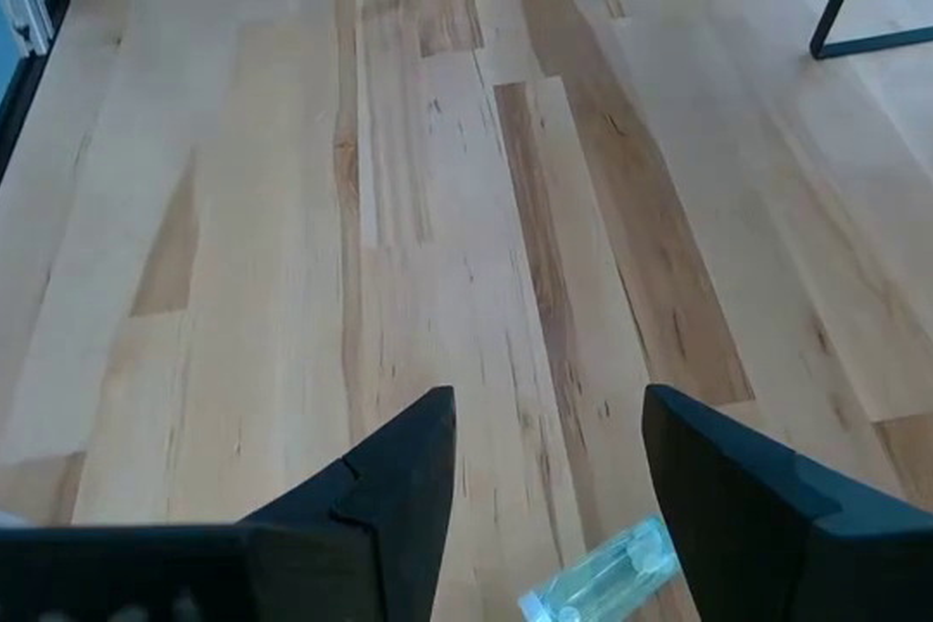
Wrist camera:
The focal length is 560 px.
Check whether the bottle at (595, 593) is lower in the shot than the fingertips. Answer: yes
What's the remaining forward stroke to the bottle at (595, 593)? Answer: 5.9 centimetres
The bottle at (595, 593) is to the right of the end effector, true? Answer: yes
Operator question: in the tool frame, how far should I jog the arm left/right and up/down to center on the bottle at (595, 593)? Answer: right: 2.2 centimetres, down: 11.3 centimetres
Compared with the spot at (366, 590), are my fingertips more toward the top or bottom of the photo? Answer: top
